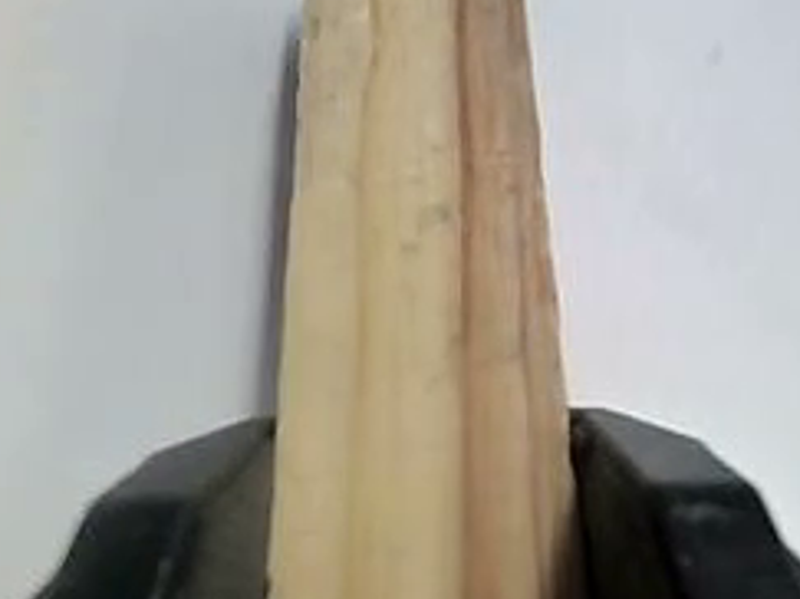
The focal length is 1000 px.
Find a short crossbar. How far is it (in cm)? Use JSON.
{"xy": [406, 182], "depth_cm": 10.6}
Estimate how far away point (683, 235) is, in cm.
12.5
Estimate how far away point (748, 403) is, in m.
0.115
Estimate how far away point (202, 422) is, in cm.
11.4
